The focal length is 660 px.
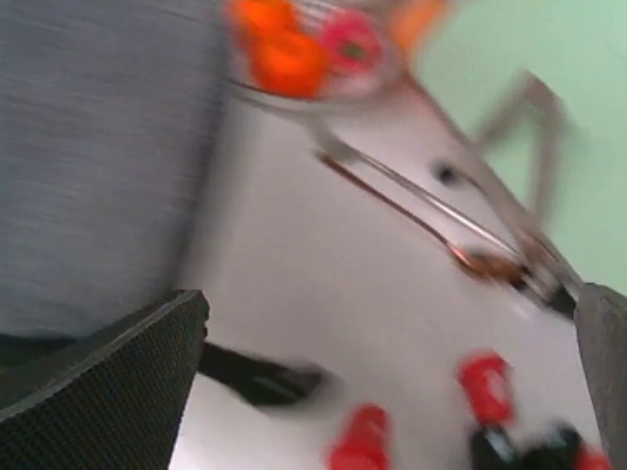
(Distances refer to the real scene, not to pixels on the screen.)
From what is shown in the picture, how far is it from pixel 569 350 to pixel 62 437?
452 millimetres

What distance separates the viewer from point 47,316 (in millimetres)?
164

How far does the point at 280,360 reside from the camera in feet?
1.439

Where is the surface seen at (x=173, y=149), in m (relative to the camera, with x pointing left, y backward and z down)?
(0.033, -0.161, -0.020)

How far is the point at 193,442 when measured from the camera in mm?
391

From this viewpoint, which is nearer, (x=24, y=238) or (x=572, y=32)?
(x=24, y=238)

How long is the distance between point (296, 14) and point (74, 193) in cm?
54.4

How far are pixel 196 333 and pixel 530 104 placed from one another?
39.9cm

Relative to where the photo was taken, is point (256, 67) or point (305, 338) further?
point (256, 67)

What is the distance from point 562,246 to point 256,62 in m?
0.323

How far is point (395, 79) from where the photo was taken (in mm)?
659

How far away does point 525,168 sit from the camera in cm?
51.1

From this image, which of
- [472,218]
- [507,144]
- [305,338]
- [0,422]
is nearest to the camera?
[0,422]

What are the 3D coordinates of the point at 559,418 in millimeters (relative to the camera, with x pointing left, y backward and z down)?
(-168, -434, 126)

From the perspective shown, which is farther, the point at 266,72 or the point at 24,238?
the point at 266,72

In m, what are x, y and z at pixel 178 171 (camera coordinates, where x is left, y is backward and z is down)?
(0.032, -0.162, -0.015)

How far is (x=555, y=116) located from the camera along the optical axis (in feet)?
1.493

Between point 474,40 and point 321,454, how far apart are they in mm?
388

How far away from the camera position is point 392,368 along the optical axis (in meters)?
0.447

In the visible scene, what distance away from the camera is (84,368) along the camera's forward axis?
0.101 m

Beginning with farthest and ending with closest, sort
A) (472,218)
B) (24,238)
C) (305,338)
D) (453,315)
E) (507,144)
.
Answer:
(472,218)
(507,144)
(453,315)
(305,338)
(24,238)

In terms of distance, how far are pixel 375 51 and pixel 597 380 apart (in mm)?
572

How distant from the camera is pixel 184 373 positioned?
143 millimetres
